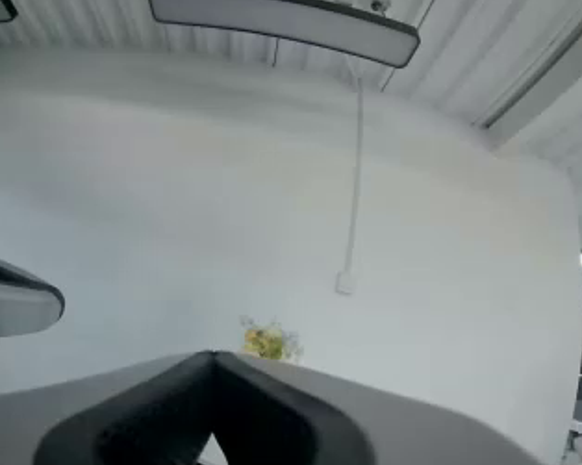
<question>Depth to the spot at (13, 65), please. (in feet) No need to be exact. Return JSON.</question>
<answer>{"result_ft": 4}</answer>
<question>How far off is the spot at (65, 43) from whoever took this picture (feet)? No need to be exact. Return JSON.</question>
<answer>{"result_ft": 5}</answer>
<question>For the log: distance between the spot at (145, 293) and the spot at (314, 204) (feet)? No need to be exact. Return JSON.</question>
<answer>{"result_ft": 3}</answer>
